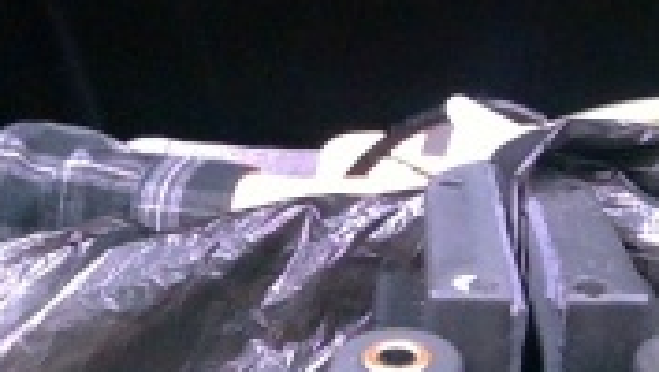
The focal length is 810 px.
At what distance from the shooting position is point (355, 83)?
4.390 ft

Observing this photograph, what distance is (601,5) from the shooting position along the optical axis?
3.917ft

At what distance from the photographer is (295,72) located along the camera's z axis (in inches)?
52.86

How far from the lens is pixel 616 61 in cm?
124.6

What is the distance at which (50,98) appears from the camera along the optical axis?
1.445 m

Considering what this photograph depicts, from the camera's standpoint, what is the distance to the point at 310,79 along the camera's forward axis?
4.422 ft

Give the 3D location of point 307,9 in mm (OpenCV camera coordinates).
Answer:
(-32, -277, 1274)

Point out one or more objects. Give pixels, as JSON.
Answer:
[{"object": "bag", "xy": [191, 336]}]

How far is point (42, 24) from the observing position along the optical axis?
4.484 ft

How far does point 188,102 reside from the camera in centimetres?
141.2

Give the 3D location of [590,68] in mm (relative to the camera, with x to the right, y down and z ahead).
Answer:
(420, -189, 1261)
